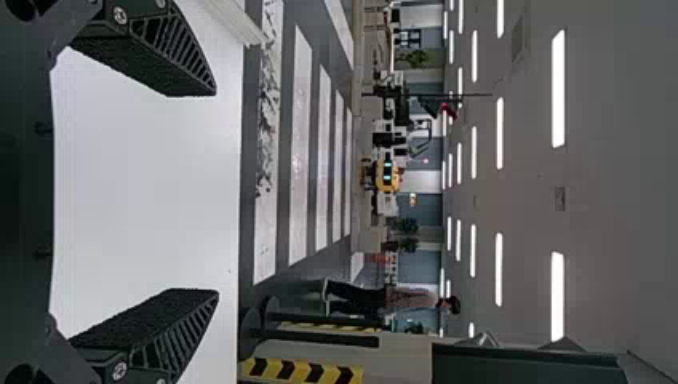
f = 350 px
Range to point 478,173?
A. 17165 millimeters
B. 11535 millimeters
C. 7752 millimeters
C.

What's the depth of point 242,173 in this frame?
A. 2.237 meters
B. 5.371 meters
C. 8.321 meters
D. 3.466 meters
A.

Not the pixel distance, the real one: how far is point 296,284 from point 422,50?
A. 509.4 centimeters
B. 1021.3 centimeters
B.

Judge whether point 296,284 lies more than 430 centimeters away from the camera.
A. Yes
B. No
B.

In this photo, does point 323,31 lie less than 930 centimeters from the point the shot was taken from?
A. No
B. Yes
B.

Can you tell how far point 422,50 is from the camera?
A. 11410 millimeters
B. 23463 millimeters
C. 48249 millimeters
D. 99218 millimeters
A.

